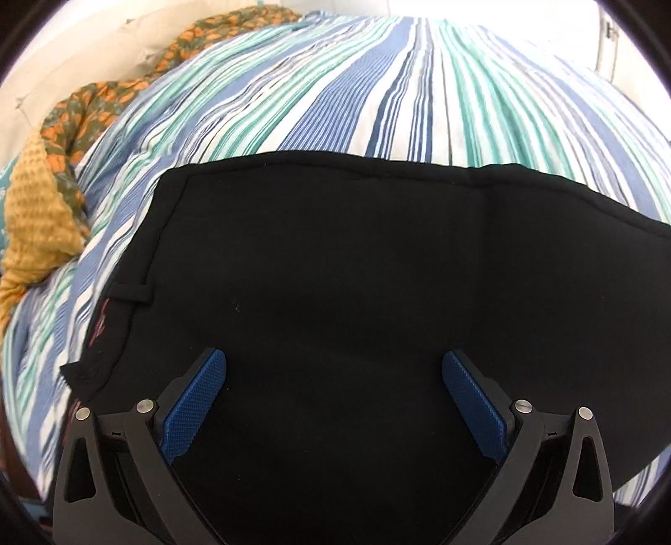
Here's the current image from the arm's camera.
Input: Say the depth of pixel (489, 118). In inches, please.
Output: About 5.7 in
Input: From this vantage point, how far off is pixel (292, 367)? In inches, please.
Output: About 3.9 in
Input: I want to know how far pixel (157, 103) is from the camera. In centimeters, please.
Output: About 29.8 cm
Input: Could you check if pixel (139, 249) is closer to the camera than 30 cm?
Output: Yes
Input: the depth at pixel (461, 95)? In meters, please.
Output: About 0.164 m
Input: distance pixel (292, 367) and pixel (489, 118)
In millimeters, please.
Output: About 214 mm
